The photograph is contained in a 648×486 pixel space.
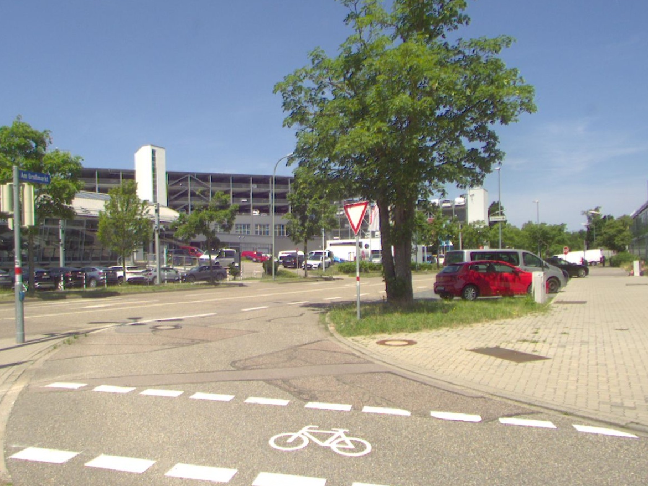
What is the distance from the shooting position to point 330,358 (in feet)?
30.2

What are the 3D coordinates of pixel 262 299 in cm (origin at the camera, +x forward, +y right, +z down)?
(2409, -276, 241)

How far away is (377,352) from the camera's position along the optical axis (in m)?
9.90

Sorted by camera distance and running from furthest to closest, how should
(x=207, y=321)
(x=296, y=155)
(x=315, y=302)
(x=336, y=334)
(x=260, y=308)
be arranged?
(x=315, y=302), (x=260, y=308), (x=296, y=155), (x=207, y=321), (x=336, y=334)

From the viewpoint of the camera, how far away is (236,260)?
48.4 meters

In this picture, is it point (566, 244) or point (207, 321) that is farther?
point (566, 244)

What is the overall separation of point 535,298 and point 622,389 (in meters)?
11.9

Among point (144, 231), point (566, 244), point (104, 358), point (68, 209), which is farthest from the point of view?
point (566, 244)

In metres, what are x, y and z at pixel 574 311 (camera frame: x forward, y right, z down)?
(15.85, 6.72, 1.83)

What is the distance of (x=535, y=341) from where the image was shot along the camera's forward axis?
34.6ft

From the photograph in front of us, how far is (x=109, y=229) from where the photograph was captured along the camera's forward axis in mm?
33959

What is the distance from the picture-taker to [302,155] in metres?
17.6

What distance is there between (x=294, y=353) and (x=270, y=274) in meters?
38.8

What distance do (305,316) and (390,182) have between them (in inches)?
191

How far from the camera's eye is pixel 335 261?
219 feet

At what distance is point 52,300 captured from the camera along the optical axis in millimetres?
22211

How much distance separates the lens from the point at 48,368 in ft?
25.3

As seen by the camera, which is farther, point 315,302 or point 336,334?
point 315,302

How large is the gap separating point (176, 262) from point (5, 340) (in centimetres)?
4153

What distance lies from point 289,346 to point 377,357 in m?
1.96

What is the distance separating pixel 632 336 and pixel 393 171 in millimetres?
5895

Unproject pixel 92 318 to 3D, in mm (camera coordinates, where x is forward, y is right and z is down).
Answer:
(15239, -6843, 2143)

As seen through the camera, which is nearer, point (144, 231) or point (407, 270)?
point (407, 270)
